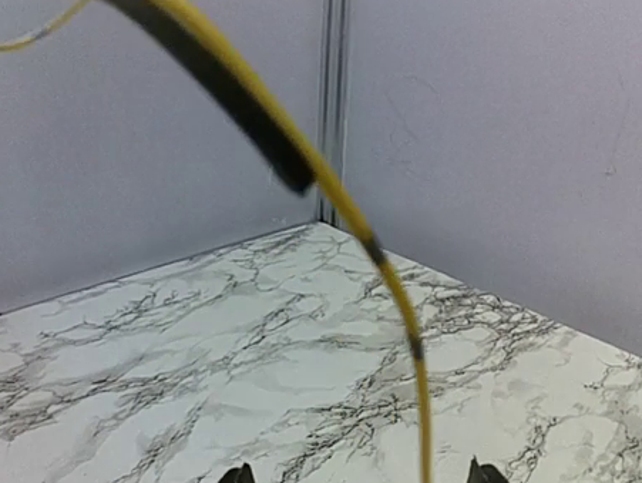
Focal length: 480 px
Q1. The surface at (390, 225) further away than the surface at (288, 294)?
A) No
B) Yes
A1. B

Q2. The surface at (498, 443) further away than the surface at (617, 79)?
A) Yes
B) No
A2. B

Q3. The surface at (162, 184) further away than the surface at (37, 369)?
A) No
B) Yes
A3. B

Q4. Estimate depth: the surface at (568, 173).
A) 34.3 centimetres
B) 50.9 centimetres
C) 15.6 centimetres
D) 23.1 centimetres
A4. B

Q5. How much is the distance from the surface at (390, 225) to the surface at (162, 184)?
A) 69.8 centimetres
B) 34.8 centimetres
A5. B

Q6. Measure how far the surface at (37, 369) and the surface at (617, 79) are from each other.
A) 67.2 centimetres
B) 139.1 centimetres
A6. A

